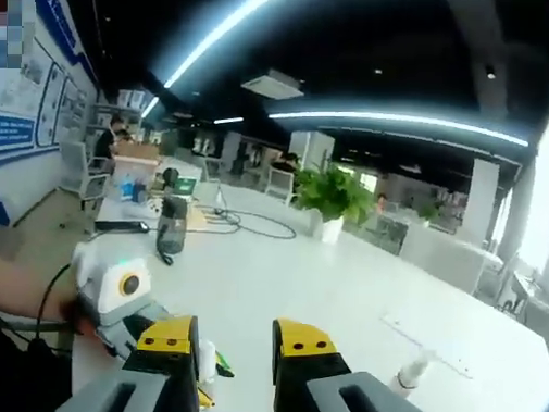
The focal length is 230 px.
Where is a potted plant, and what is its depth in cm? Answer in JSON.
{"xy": [333, 191], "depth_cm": 83.1}
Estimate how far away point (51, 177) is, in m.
2.769
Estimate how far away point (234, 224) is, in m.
0.932
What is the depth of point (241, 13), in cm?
191.8
